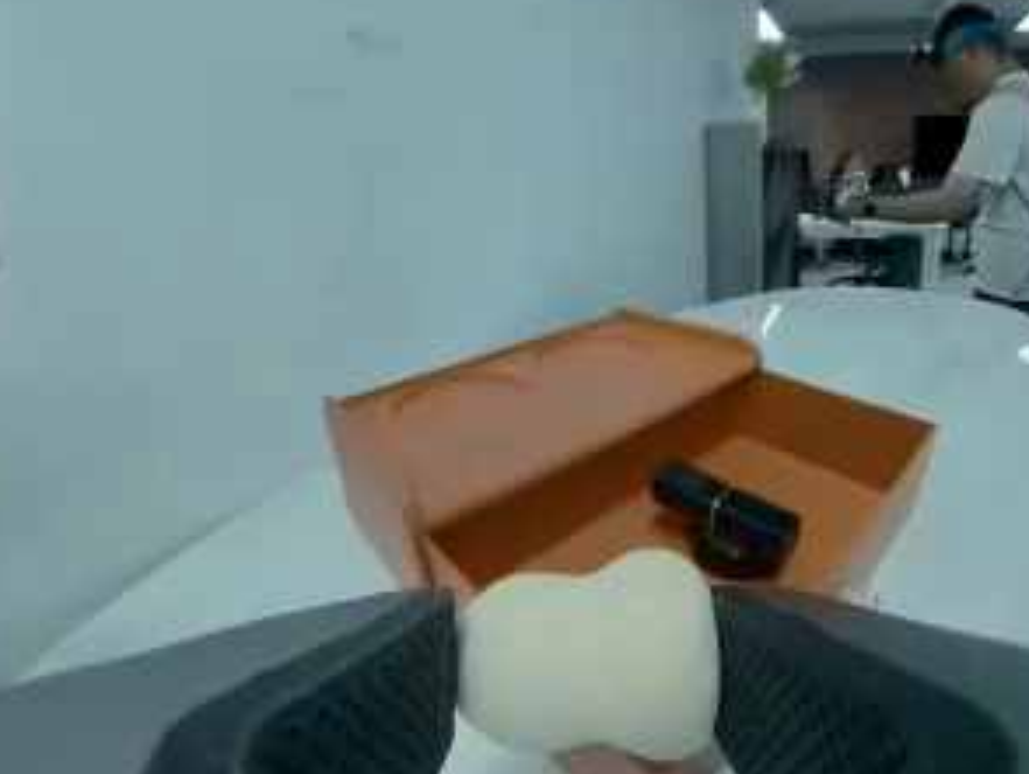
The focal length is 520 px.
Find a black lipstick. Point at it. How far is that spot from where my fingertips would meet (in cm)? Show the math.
Where the fingertips would meet: pixel (618, 572), depth: about 11.0 cm
Black lipstick: pixel (726, 502), depth: about 23.8 cm
Forward = object depth - fingertip depth = 23.8 - 11.0 = 12.8 cm
Right of the fingertips: about 6.0 cm
Down from the fingertips: about 2.8 cm
Distance = sqrt(forward^2 + right^2 + down^2) = sqrt(12.8^2 + 6.0^2 + 2.8^2) = 14.4 cm
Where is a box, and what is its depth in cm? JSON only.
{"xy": [628, 460], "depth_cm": 28.4}
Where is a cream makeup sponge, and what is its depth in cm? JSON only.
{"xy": [593, 660], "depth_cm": 8.8}
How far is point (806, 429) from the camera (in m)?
0.32
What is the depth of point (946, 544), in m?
0.24
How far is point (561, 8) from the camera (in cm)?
61.6
